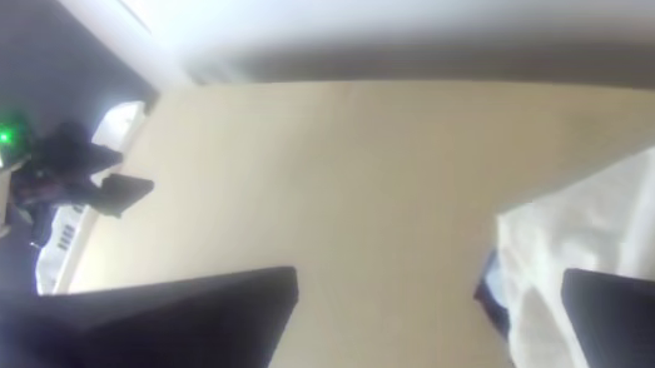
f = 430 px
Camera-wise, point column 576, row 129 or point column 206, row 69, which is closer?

point column 576, row 129

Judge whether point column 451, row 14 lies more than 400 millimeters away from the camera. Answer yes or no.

yes

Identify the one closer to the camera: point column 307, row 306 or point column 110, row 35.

point column 307, row 306

